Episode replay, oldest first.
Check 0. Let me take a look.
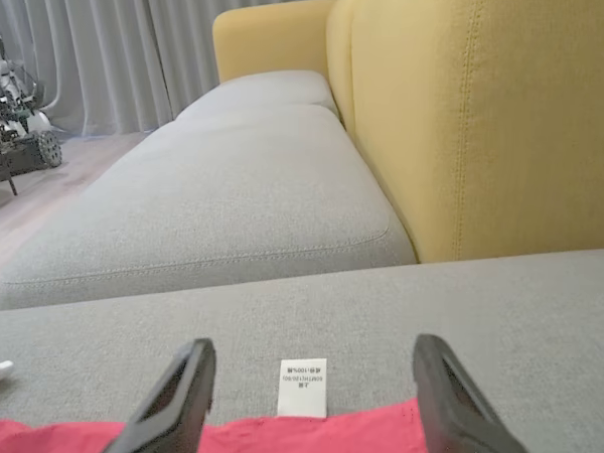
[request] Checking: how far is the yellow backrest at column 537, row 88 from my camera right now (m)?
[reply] About 0.490m
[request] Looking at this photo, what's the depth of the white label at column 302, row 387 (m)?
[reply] About 0.277m
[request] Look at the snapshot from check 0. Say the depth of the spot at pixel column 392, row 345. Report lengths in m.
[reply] About 0.320m
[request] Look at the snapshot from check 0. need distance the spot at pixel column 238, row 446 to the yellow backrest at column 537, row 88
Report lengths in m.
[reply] About 0.429m
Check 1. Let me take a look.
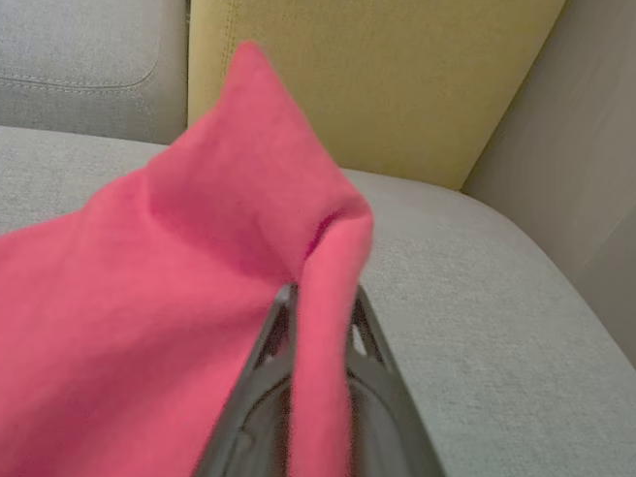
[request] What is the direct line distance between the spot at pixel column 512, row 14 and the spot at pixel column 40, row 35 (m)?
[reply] About 0.438m
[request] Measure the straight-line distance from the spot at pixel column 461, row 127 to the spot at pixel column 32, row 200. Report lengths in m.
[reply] About 0.377m
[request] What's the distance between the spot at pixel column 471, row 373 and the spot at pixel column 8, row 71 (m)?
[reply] About 0.450m
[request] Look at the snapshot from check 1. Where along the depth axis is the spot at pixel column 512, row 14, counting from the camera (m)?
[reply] About 0.398m
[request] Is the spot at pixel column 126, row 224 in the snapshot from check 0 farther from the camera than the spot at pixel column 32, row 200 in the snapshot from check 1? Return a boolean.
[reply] True
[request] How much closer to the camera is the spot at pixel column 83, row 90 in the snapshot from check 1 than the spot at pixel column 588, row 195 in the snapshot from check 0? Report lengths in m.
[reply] 0.079m
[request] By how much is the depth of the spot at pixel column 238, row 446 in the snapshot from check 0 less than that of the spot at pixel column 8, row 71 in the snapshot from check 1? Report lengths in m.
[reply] 0.169m
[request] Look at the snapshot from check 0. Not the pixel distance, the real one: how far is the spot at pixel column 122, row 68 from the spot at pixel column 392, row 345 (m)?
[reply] About 3.533m
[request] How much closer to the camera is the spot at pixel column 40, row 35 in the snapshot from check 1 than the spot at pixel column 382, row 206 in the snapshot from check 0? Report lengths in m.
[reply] 0.245m
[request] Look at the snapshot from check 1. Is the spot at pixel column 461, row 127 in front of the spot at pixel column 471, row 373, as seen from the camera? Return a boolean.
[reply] False
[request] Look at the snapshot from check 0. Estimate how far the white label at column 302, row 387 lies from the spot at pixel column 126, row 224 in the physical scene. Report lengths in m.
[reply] About 0.478m
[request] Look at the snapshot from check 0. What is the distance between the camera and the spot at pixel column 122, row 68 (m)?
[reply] About 3.430m
